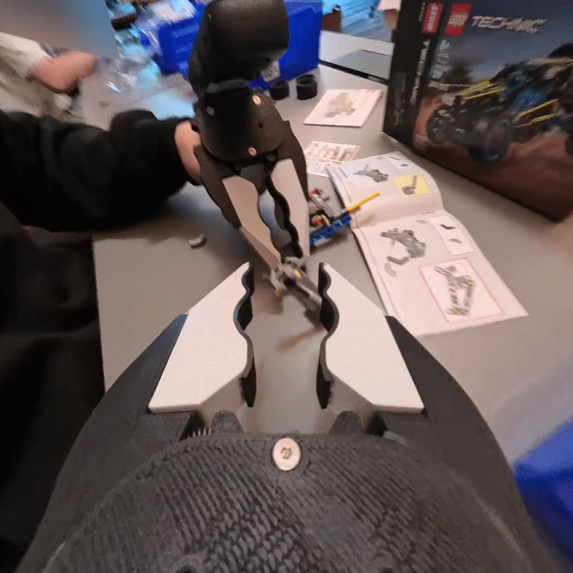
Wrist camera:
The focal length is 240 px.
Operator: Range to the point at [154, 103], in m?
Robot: 0.621 metres.
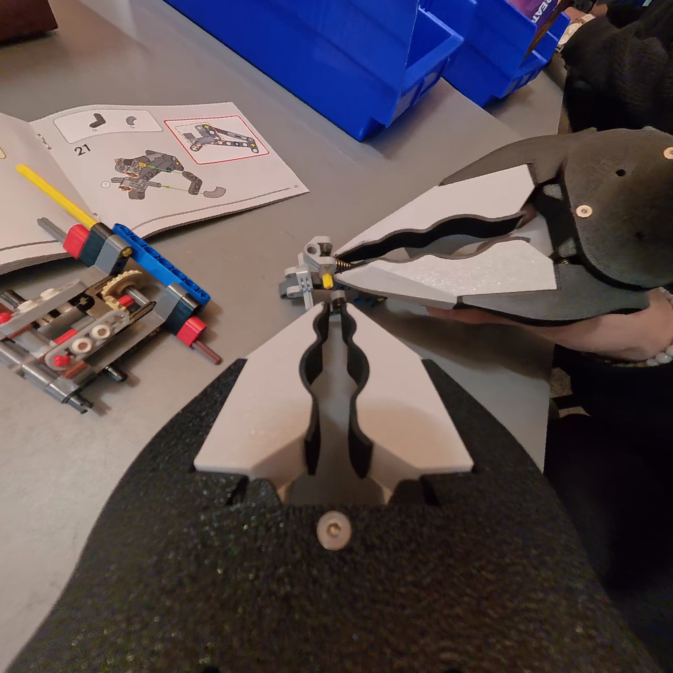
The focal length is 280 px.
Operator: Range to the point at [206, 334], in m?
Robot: 0.152 metres.
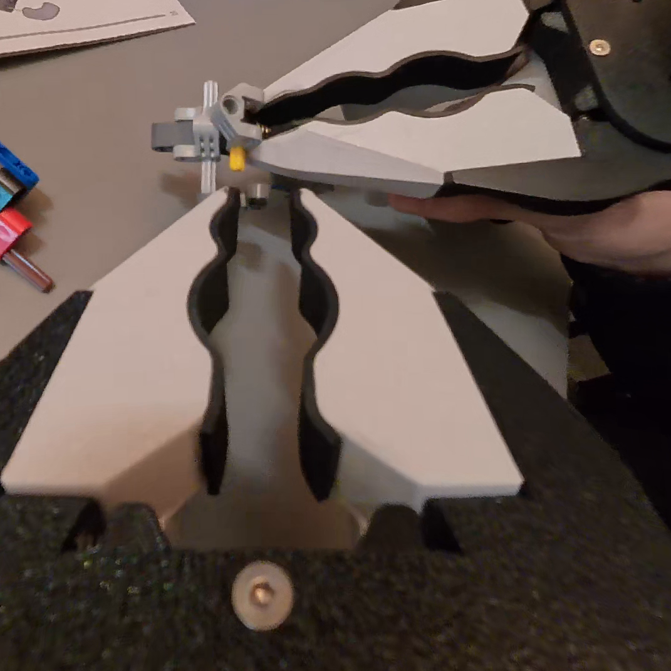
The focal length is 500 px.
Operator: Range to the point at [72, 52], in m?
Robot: 0.172 metres.
